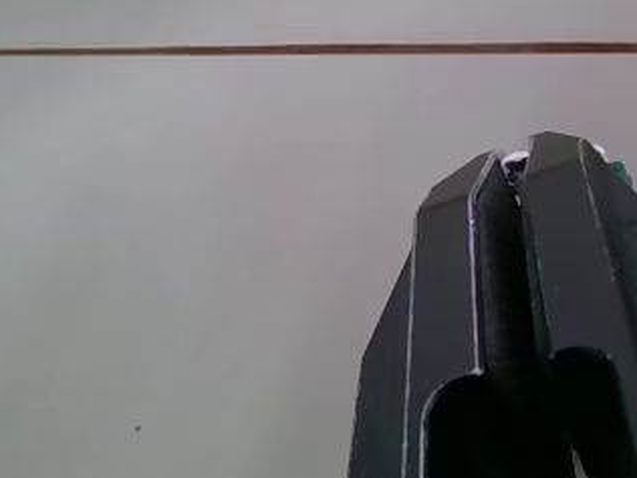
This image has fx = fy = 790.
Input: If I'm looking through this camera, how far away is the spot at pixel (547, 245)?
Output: Around 7 cm
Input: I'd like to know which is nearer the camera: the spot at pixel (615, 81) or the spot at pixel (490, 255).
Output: The spot at pixel (490, 255)
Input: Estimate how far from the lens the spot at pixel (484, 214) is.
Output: Around 8 cm
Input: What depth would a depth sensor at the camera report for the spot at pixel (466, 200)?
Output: Around 8 cm
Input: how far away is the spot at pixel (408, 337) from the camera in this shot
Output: Around 7 cm
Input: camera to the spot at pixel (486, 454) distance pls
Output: Around 7 cm
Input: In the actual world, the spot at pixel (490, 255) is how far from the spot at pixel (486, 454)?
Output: Around 2 cm
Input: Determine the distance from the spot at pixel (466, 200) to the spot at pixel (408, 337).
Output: Around 2 cm
